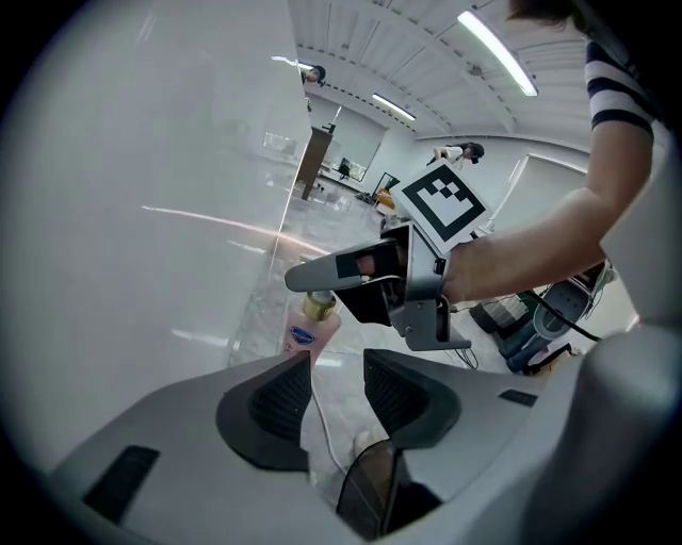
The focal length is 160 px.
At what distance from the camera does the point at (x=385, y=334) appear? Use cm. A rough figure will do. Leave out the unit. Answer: 59
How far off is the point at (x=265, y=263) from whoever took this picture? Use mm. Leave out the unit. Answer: 635
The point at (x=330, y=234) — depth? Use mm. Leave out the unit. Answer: 1143
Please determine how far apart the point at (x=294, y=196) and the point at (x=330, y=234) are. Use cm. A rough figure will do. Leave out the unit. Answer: 82
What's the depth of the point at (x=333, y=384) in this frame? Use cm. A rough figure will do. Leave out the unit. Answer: 37
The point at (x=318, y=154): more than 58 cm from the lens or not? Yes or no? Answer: yes
